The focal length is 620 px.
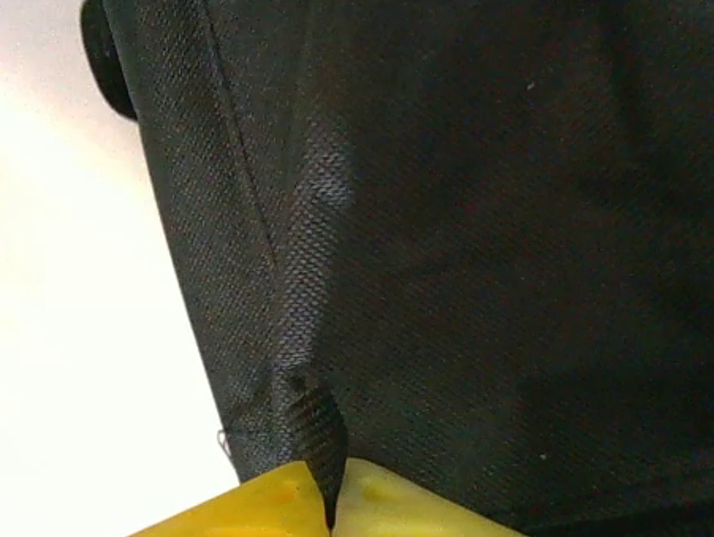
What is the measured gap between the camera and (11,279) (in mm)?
244

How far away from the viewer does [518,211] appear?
0.381 ft

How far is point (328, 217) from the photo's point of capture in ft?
0.368

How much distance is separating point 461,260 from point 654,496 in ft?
0.163

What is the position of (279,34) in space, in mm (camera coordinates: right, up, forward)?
(-16, 49, 129)

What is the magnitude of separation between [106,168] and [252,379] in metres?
0.129

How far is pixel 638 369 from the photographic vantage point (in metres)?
0.112

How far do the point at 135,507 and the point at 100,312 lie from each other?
0.254 feet

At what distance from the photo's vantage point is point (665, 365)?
0.365ft

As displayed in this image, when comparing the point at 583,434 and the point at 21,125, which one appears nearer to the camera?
the point at 583,434

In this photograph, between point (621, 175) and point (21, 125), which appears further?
point (21, 125)

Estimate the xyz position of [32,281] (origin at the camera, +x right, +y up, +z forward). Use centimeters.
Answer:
(-13.1, -0.5, 24.1)

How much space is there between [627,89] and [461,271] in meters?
0.042

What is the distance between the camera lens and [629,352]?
114mm

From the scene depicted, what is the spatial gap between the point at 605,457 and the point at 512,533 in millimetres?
44

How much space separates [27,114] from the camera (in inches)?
9.24

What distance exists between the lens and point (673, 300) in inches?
4.43

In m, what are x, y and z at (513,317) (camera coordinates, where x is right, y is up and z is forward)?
(0.029, -0.009, 0.119)

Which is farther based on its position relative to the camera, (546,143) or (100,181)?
(100,181)

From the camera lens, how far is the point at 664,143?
0.107 meters

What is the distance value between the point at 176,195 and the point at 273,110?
34 millimetres
